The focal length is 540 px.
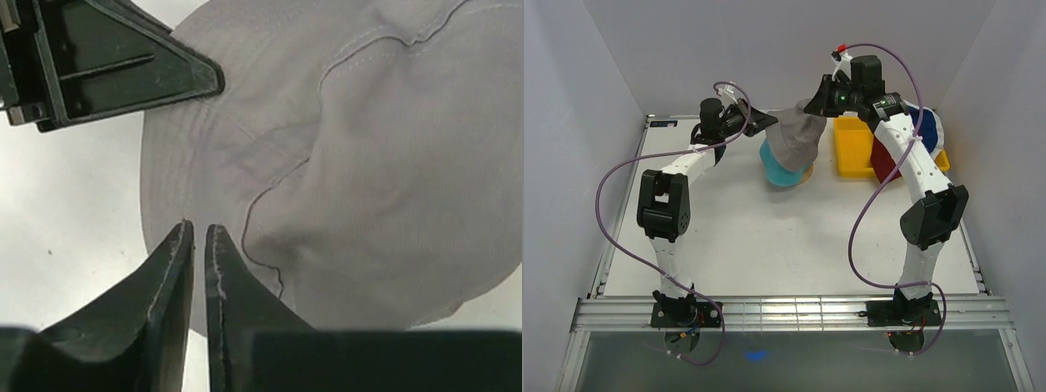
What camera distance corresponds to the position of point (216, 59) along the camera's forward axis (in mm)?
253

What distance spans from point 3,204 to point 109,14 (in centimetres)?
48.0

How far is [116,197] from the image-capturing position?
0.568 metres

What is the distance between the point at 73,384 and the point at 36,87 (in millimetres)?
255

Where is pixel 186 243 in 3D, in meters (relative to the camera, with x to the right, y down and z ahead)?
(-0.018, 0.011, 0.129)

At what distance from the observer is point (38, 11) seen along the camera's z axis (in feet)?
0.815

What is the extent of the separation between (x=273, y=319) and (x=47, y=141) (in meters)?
0.608

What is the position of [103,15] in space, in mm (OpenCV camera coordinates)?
(-77, -88, 254)

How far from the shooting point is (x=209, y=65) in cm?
24.6

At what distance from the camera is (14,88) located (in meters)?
0.249

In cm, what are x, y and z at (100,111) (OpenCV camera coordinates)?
(-8.1, -4.2, 26.4)

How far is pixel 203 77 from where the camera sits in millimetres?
248

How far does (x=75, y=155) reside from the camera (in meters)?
0.603

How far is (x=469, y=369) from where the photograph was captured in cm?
3.5

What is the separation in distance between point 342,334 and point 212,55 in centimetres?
23.4

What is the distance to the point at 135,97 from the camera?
26.1 centimetres
